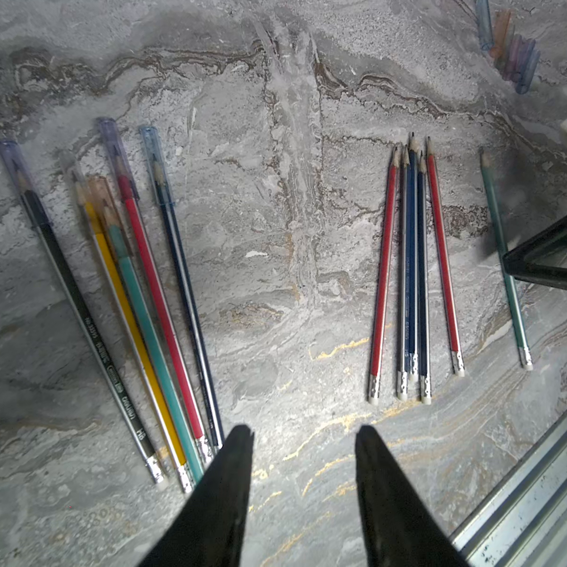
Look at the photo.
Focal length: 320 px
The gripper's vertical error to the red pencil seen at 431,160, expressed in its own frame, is 4 cm up.
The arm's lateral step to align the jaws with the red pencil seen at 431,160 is 10 cm right.
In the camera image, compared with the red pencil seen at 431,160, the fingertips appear lower.
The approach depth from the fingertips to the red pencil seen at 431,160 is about 21 cm.
